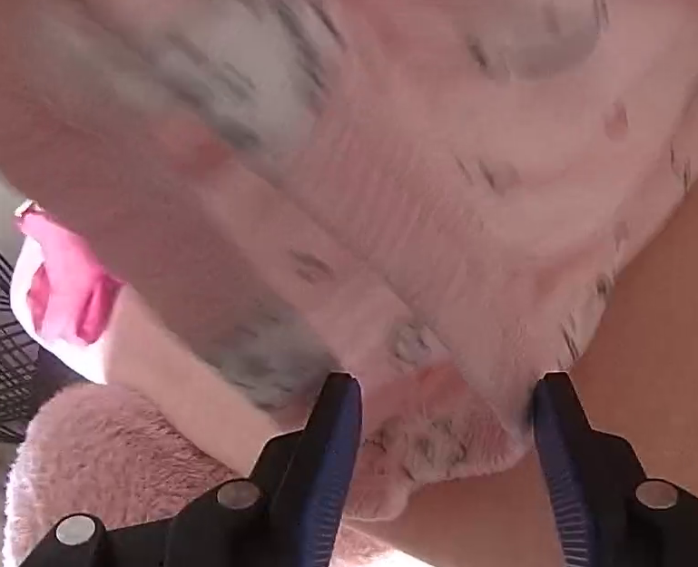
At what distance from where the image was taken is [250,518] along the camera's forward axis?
6.9cm

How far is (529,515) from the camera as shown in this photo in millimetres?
132

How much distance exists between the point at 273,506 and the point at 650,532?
50mm

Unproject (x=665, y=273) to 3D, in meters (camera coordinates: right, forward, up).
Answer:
(0.077, 0.121, 0.002)

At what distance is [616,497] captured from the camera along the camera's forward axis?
66mm

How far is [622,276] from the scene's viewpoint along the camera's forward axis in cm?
12.9

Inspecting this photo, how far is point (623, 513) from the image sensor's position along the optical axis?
0.206 ft

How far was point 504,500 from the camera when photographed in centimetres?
13.8

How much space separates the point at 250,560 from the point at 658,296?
4.32 inches

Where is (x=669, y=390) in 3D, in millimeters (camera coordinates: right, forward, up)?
(74, 114, -27)

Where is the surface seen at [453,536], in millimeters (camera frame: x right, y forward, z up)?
(27, 145, -72)

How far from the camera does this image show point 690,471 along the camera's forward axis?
0.106 metres

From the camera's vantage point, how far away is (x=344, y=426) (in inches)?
3.68

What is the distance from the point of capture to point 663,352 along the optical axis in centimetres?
11.8
